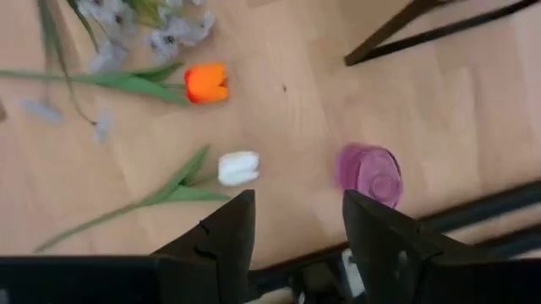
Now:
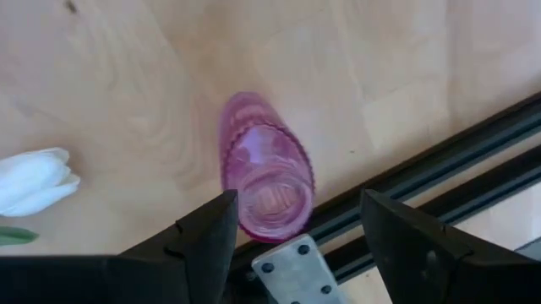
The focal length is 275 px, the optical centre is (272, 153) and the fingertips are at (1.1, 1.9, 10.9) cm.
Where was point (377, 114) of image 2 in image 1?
[431, 170]
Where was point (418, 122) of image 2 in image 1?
[459, 182]
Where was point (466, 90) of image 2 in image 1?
[491, 165]
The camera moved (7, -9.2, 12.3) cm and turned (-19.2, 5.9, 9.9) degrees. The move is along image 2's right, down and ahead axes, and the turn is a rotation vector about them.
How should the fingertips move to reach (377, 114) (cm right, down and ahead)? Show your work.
Match in image 1: (431, 170)
Lens distortion: small
Without the rotation = (431, 170) rotated by (19.2, -5.9, -9.9) degrees = (395, 52)
Disparity in y = 52 − 114 = -62 px
Pixels from centre = 52 − 153 = -101 px
Depth = (focal length × move down − pixels from centre × move ahead) ÷ disparity = (275 × (-9.2) − (-101) × 12.3) ÷ (-62) = (-2530 − (-1242.3)) ÷ (-62) = -1287.7 ÷ (-62) = 20.8 cm
Right of the camera = (x − centre x) × depth ÷ focal length = (377 − 272) × 20.8 ÷ 275 = 7.9 cm
Down from the camera = (y − centre y) × depth ÷ focal length = (114 − 153) × 20.8 ÷ 275 = -2.9 cm
From the fingertips = (right, down, depth) − fingertips = (7.9, -2.9, 20.8) − (1.1, 1.9, 10.9) = (6.8, -4.8, 9.9) cm
Would the fingertips close on that exact spot? no
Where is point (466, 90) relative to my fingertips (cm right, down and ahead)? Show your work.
Match in image 1: (491, 165)
Lens distortion: small
Without the rotation = (491, 165) rotated by (19.2, -5.9, -9.9) degrees = (451, 37)
Disparity in y = 37 − 90 = -53 px
Pixels from centre = 37 − 153 = -116 px
Depth = (focal length × move down − pixels from centre × move ahead) ÷ disparity = (275 × (-9.2) − (-116) × 12.3) ÷ (-53) = (-2530 − (-1426.8)) ÷ (-53) = -1103.2 ÷ (-53) = 20.8 cm
Right of the camera ≈ 14.9 cm
Down from the camera ≈ -4.9 cm
From the fingertips = (right, down, depth) − fingertips = (14.9, -4.9, 20.8) − (1.1, 1.9, 10.9) = (13.8, -6.8, 9.9) cm
Would the fingertips close on that exact spot? no
